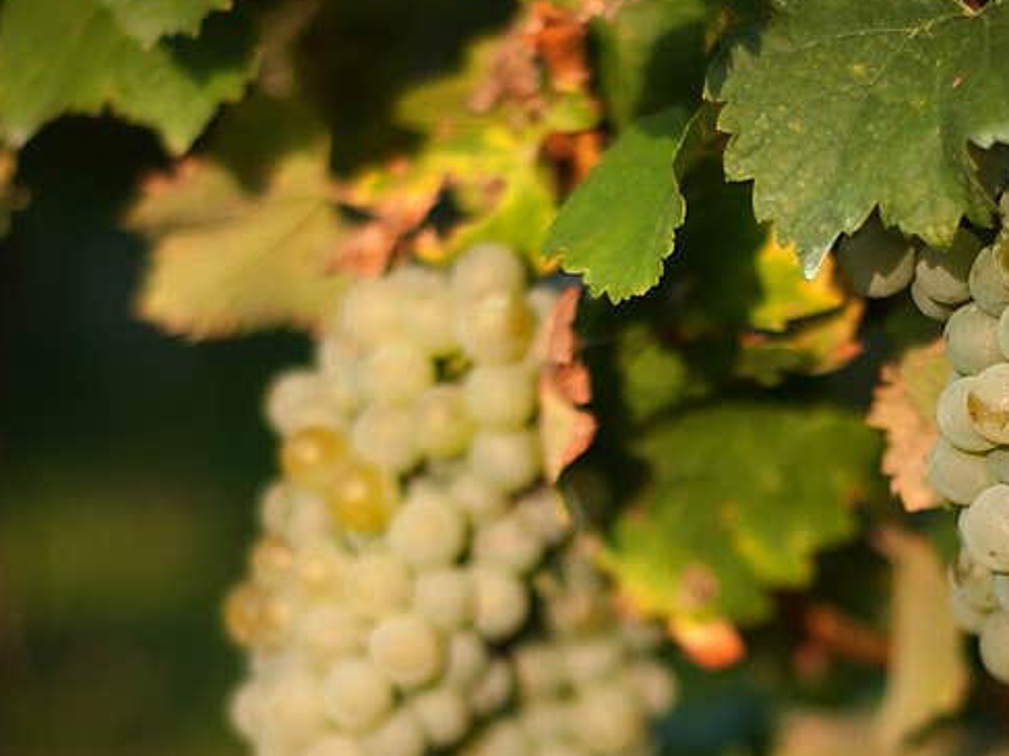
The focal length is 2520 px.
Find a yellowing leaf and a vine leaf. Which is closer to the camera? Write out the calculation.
Yellowing leaf: at (910, 420), depth ≈ 49.9 cm
Vine leaf: at (739, 507), depth ≈ 56.7 cm
Depths: 49.9 < 56.7
Closer to the camera: yellowing leaf
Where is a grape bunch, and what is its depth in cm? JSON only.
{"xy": [389, 569], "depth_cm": 54.6}
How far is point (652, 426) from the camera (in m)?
0.55
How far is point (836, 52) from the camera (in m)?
0.46
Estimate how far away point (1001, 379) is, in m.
0.46
